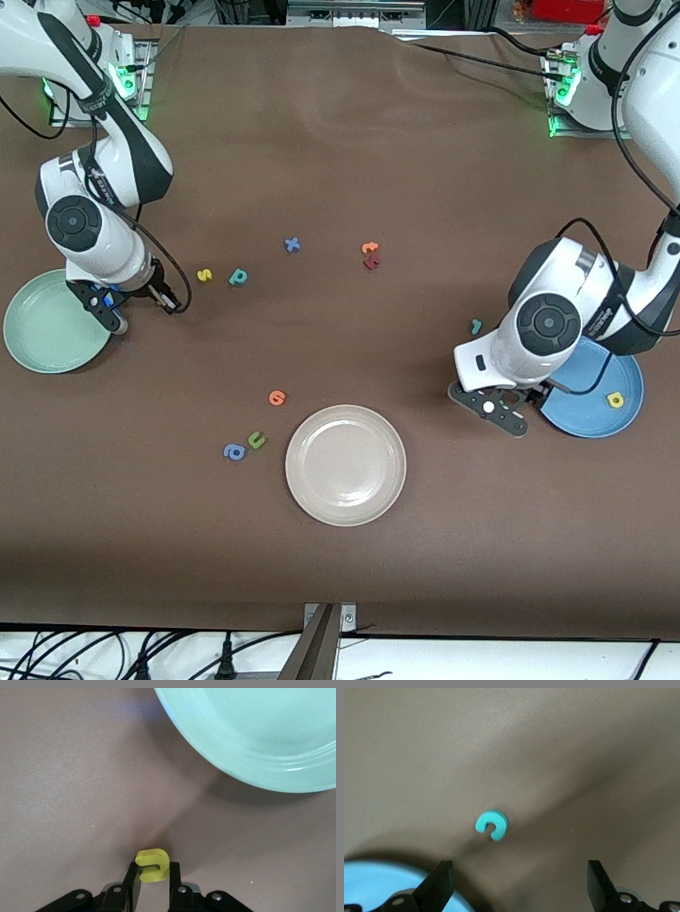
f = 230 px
the blue plate located at (373, 886) position wrt fingertips - left by 12.7 centimeters; down by 3.1 centimeters; forward by 2.6 centimeters
